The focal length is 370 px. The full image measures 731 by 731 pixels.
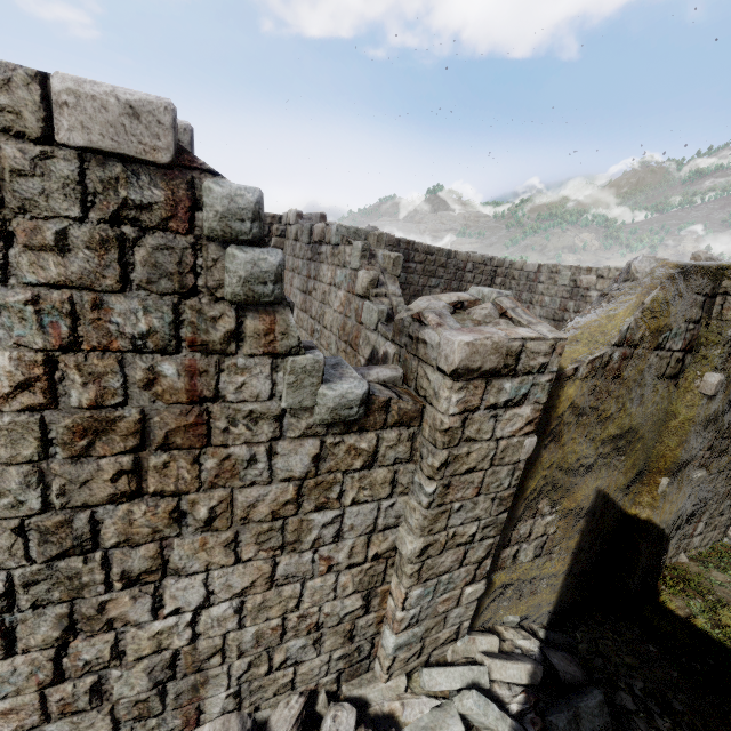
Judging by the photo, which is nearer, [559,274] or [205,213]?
[205,213]

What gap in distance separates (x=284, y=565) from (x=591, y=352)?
13.9ft

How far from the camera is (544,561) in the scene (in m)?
5.54

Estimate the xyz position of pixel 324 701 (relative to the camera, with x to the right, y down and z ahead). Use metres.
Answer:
(-0.49, 4.07, 4.42)

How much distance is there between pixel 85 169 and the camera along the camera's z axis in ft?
7.01

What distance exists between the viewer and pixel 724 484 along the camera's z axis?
797 cm

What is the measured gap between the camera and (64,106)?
200 centimetres

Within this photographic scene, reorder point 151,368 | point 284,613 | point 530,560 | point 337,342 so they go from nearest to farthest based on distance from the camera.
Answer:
1. point 151,368
2. point 284,613
3. point 530,560
4. point 337,342

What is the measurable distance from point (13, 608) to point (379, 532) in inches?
120

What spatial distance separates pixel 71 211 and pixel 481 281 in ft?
50.2

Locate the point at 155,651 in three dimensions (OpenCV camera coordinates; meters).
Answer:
(-1.91, 2.60, 3.32)

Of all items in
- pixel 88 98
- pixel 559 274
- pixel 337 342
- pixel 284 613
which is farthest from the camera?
pixel 559 274

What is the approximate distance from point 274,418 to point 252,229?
1.50 m

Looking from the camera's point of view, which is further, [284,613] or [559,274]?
[559,274]

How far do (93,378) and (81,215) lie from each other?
1036 millimetres

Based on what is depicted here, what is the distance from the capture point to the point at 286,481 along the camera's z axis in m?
3.31

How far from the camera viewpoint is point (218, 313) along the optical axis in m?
2.64

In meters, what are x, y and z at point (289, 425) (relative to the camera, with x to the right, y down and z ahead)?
(-0.65, 0.52, 3.15)

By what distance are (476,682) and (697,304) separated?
591 centimetres

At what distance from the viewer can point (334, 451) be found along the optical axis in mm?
3408

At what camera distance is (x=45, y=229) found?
2146mm

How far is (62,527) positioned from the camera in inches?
106

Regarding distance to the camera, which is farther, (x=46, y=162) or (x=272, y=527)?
(x=272, y=527)
